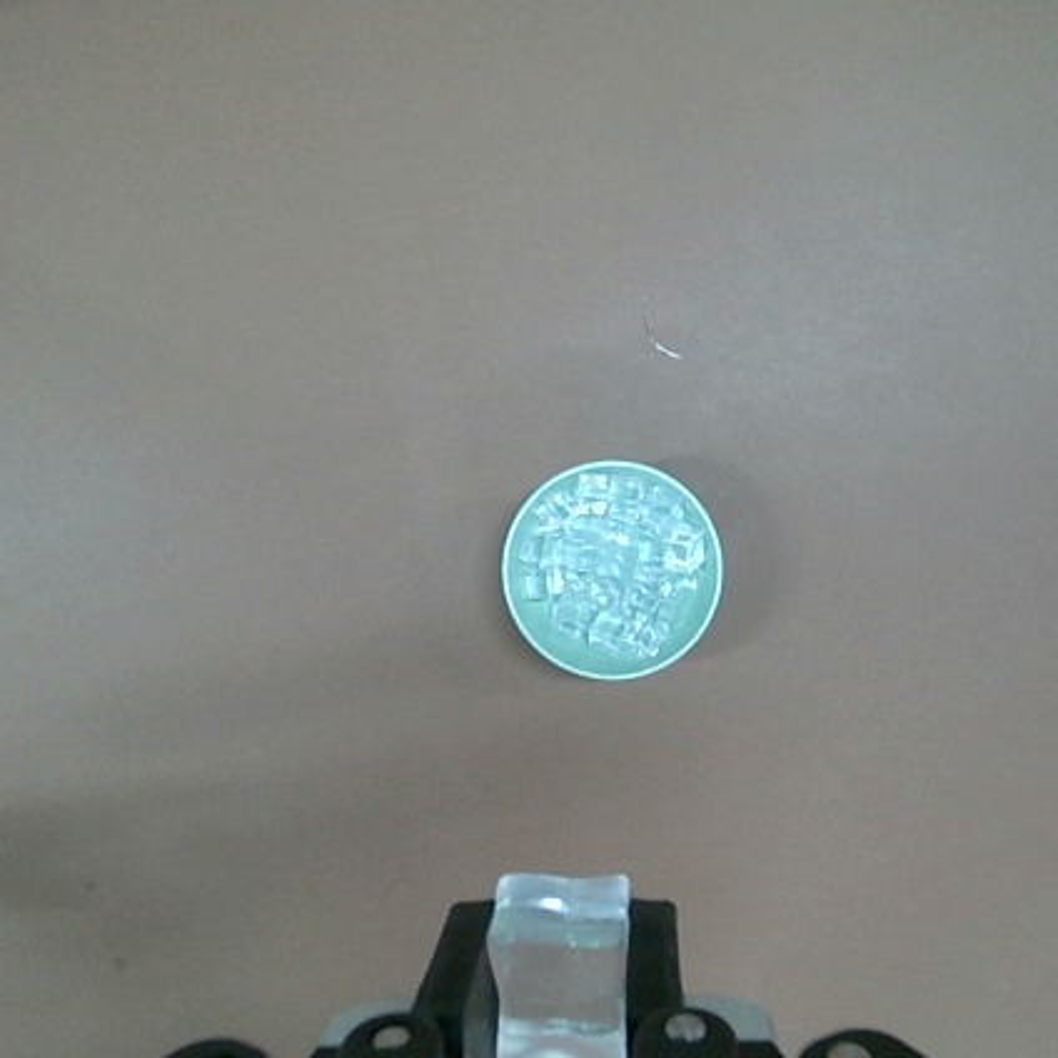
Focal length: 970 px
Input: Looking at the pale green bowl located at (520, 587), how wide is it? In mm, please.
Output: About 135mm.
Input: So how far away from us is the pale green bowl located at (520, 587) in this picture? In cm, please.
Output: About 59.6cm.
